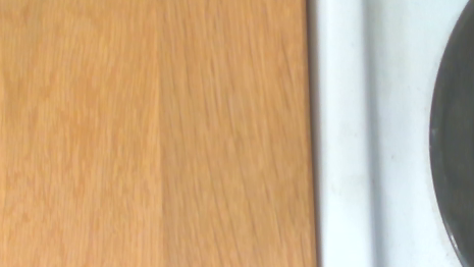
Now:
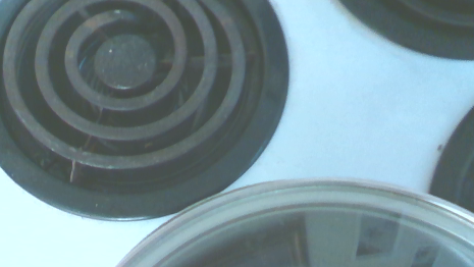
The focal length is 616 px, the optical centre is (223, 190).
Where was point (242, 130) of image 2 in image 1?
out of view
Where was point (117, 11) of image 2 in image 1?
out of view
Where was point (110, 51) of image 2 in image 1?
out of view
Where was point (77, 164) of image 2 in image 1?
out of view
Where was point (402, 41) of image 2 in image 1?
out of view
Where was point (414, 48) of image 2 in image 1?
out of view
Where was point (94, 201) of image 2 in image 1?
out of view
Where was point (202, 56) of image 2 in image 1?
out of view
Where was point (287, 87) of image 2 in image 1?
out of view
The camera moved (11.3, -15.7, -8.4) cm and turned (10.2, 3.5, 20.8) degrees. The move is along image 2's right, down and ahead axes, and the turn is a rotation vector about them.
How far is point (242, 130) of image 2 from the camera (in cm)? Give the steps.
Match in image 1: out of view, so can't triangulate
Depth by eye ≈ 34.6 cm
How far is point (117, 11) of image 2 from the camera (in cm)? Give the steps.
Match in image 1: out of view, so can't triangulate
Depth by eye ≈ 36.2 cm
